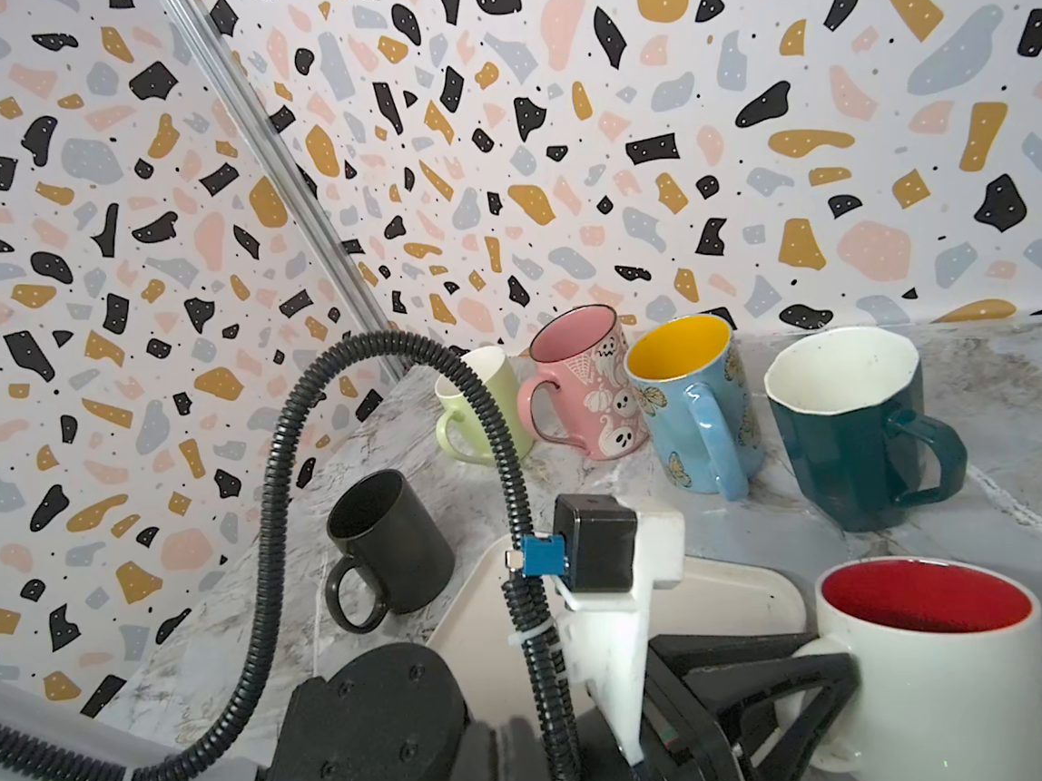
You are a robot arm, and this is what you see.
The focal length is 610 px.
On the image's horizontal axis, does the handle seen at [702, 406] fall left or right of the black mug seen at [381, 528]?
=> right
Determine if the red-lined white mug seen at [938, 732] sits right or left of the handle in the picture.
=> right
to bring the black mug seen at [381, 528] to the red-lined white mug seen at [938, 732], closer to camera or farther from camera?
=> closer
